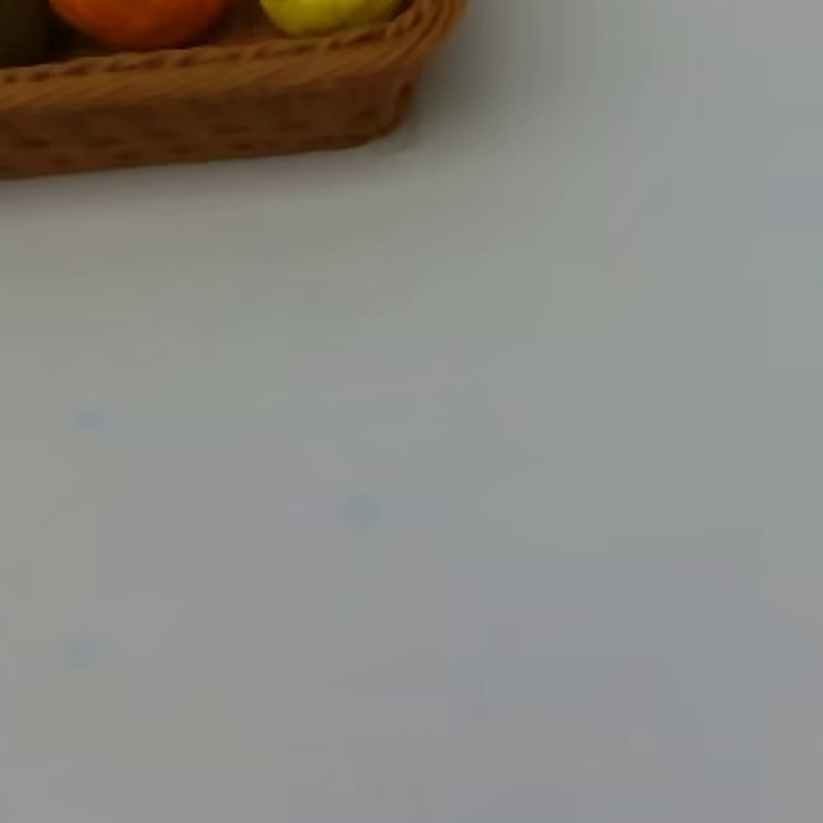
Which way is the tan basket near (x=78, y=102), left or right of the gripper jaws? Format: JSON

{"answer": "left"}

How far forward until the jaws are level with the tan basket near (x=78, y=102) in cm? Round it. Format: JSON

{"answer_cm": 39}

